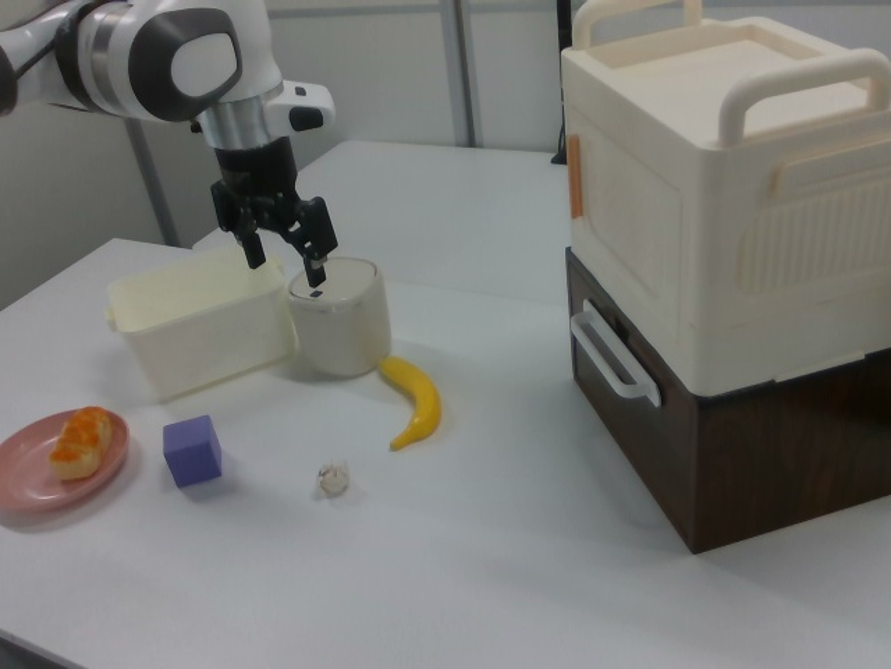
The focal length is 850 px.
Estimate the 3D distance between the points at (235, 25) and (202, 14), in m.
0.041
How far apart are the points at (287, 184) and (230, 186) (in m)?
0.057
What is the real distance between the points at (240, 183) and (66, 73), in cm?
18.5
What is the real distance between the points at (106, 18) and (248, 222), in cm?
25.9
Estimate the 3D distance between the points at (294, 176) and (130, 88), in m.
0.209
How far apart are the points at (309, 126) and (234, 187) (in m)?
0.100
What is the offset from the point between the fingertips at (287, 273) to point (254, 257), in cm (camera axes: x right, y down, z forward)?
-4.0, -2.0, 1.1
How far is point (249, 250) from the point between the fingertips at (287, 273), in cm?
5.1
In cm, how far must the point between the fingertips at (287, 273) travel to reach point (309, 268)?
5.6
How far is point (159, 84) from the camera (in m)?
0.689
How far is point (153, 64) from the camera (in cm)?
68.1
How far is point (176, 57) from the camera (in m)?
0.687
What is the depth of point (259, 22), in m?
0.768
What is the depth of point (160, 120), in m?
0.721
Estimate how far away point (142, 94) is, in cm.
69.0
